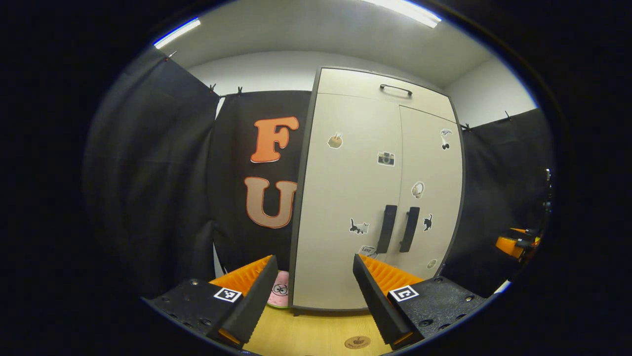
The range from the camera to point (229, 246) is 35 inches.
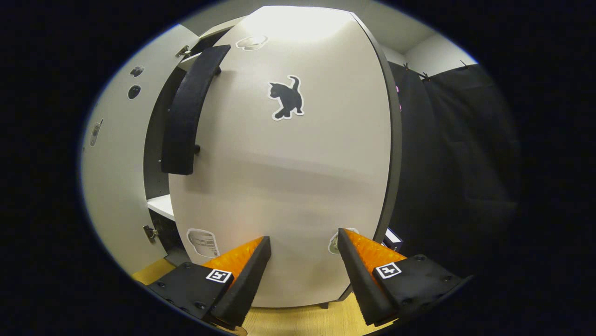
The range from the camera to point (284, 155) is 5 inches.
